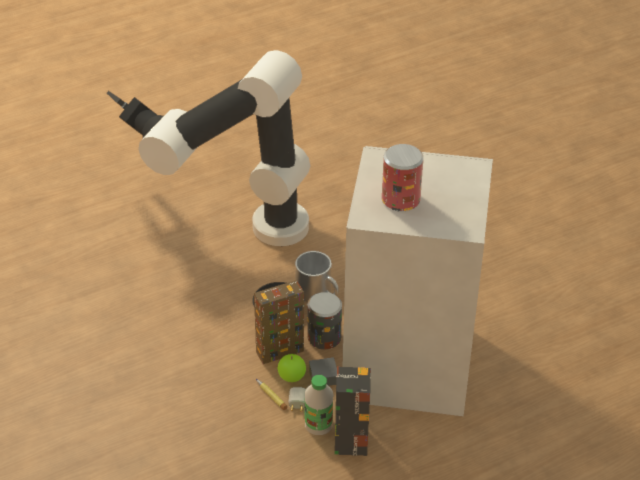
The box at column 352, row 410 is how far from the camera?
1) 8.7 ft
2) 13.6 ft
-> 1)
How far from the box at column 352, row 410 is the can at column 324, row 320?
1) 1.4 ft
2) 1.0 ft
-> 2)
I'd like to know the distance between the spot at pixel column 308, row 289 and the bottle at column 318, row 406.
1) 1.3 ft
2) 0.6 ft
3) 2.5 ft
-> 1)
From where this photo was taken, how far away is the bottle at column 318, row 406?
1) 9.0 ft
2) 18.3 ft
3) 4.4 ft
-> 1)
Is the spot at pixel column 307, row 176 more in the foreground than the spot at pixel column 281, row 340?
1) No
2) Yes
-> 1)
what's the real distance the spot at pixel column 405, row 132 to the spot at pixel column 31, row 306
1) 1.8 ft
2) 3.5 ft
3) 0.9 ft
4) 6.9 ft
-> 2)
